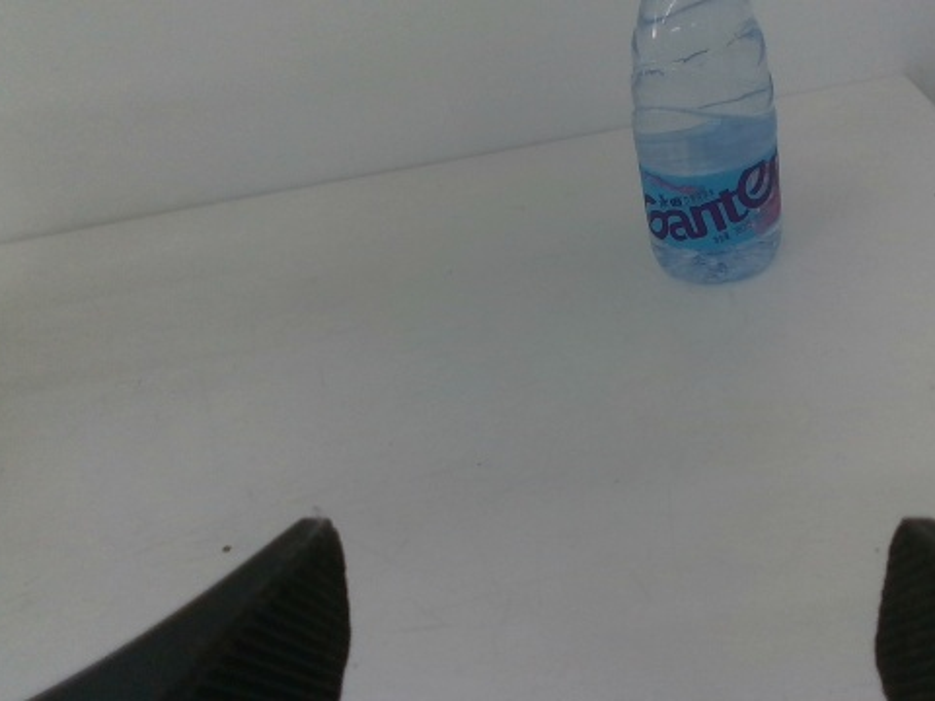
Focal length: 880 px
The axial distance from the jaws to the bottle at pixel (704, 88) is 11 inches.
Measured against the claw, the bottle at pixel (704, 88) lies right.
